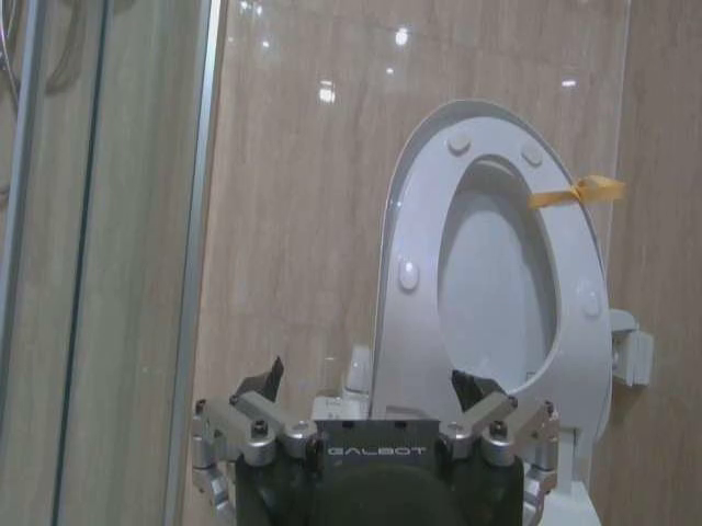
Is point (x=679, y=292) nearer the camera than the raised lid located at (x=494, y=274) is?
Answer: No
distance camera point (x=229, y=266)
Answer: 82.8 cm
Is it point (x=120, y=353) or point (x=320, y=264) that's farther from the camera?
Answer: Point (x=320, y=264)
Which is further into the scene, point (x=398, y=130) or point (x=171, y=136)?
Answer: Point (x=398, y=130)
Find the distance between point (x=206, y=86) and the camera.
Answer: 81.5 cm
